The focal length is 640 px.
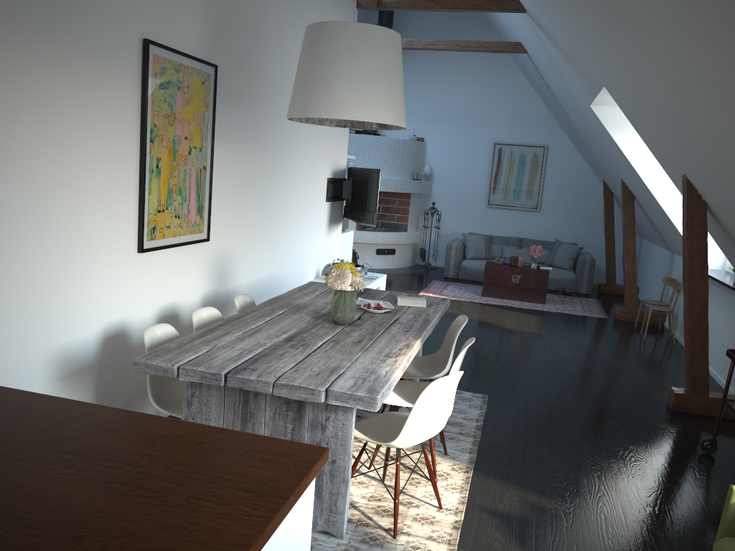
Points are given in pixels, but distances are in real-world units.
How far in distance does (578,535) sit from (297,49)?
4.45 m

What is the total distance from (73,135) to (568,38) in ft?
14.2

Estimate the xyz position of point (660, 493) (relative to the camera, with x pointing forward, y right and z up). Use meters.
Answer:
(3.67, 1.69, -1.26)

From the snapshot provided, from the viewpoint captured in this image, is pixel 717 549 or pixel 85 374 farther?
pixel 85 374

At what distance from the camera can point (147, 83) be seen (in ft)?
11.5

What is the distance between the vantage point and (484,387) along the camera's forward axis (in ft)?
17.4

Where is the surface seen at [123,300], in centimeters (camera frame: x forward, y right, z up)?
(358, -137, -14)

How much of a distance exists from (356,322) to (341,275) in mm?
369

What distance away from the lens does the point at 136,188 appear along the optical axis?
3582 millimetres

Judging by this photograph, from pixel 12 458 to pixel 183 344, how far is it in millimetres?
1537

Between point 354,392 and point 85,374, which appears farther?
point 85,374

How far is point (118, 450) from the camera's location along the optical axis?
65.9 inches

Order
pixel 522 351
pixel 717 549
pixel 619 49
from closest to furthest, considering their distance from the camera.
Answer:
1. pixel 717 549
2. pixel 619 49
3. pixel 522 351

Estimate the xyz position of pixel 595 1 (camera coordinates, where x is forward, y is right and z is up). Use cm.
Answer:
(408, 146, 176)

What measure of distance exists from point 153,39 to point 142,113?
1.42 feet

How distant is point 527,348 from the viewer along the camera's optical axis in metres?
6.67

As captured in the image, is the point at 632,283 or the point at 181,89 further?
the point at 632,283

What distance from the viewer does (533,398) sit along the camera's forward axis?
5.12m

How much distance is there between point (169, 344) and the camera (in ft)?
10.2

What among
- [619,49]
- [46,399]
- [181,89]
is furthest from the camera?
[619,49]

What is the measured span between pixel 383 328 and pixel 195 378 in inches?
51.2

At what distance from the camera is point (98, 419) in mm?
1859

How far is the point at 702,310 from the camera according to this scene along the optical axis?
4.96 metres
